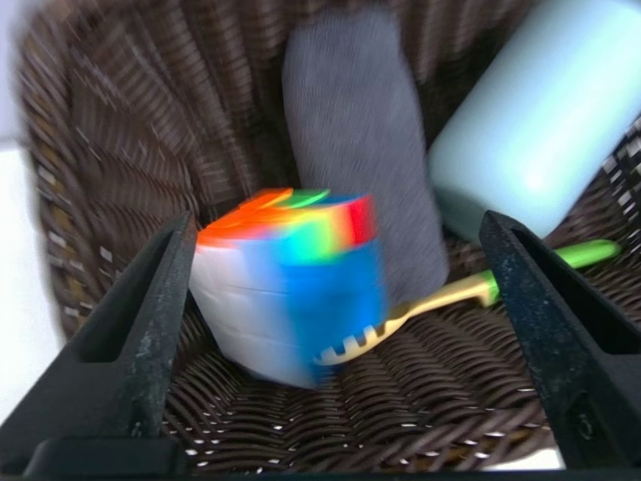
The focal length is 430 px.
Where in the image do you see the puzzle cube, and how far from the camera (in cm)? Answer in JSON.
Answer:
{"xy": [290, 280], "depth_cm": 16.6}

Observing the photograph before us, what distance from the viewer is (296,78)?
0.621 feet

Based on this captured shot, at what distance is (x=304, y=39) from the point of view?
188 mm

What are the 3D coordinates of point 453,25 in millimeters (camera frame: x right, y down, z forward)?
(66, -108, 217)

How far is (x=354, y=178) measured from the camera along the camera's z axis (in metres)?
0.184

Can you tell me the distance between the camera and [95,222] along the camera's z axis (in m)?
0.147

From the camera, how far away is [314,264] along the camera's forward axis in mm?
165

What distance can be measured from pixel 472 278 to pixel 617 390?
0.460 feet

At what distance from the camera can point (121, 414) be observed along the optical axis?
0.069 meters

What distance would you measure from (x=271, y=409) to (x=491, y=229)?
0.381 feet

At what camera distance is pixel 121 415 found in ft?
0.226

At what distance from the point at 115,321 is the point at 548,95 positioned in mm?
190

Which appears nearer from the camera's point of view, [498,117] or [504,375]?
[504,375]

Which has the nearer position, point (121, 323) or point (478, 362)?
point (121, 323)

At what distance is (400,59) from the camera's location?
19.5 centimetres

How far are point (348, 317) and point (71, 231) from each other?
107 mm

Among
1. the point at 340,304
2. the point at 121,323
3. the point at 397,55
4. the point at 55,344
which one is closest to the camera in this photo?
the point at 121,323

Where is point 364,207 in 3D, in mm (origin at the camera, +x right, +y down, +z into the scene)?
(18, -14, 179)
